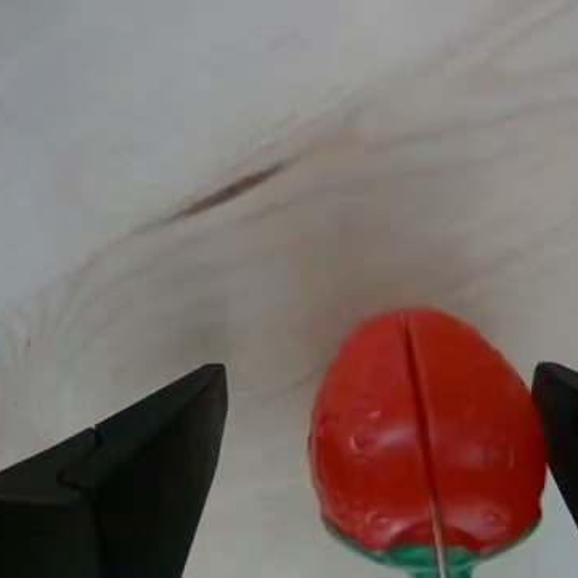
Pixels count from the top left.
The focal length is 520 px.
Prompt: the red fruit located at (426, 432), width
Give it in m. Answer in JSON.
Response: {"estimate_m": 0.037}

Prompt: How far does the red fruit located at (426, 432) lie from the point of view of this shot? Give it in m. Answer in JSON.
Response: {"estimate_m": 0.077}

